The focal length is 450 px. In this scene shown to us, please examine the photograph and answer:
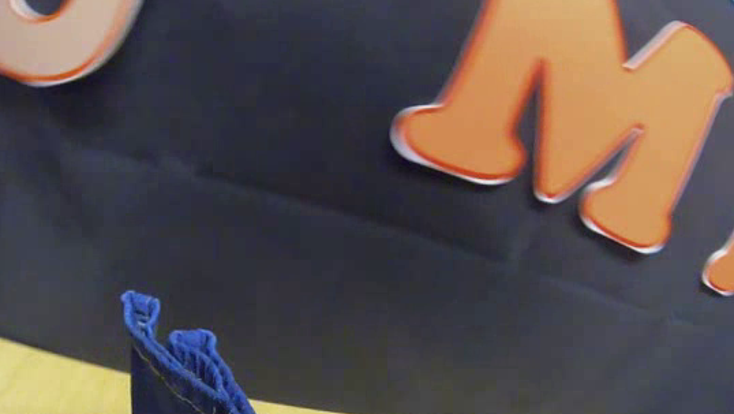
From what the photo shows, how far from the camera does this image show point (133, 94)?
0.343 metres

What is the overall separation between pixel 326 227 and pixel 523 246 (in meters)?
0.210

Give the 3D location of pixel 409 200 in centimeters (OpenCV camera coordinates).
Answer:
(4.1, -0.8, 41.7)

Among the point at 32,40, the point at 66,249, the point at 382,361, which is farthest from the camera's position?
the point at 382,361

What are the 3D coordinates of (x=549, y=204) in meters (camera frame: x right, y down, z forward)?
(0.190, -0.010, 0.427)

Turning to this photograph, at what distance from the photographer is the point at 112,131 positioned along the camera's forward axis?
0.355 meters

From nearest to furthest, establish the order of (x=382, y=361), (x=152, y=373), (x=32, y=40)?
(x=152, y=373), (x=32, y=40), (x=382, y=361)

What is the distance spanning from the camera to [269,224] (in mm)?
416

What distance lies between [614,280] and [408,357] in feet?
0.939

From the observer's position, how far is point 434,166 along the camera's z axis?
15.83 inches

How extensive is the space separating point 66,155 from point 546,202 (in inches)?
19.00

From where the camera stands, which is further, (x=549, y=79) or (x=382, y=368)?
(x=382, y=368)

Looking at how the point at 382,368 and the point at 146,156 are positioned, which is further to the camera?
the point at 382,368

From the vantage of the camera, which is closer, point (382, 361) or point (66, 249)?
point (66, 249)

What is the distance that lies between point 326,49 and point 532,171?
227mm

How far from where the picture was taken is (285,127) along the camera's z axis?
37.6 centimetres

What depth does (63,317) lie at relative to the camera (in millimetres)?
431

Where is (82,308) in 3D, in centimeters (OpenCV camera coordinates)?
(-34.0, 13.1, 43.1)

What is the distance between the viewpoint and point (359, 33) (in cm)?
34.5

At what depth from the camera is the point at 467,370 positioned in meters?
0.538

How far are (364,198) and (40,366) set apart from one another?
496 millimetres

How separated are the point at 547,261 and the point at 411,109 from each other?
0.784 ft

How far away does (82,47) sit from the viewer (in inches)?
12.31
